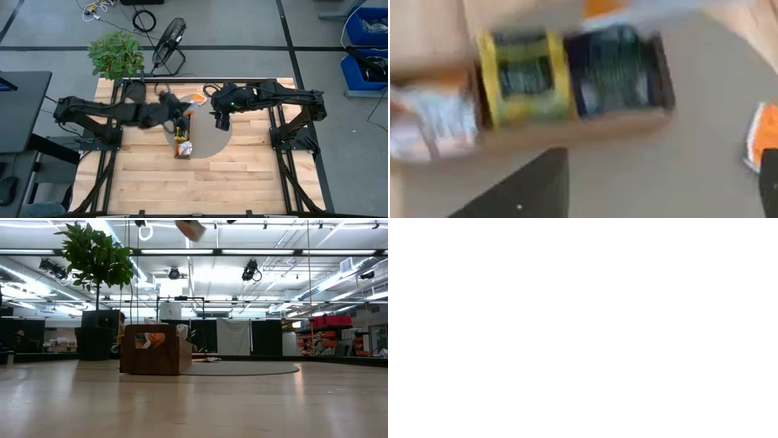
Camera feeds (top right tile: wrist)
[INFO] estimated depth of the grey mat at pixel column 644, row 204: 16.8 inches
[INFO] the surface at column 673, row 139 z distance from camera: 17.6 inches
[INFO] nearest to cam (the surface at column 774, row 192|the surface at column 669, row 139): The surface at column 774, row 192
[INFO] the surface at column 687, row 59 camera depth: 18.6 inches
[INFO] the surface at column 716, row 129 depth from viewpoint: 17.8 inches
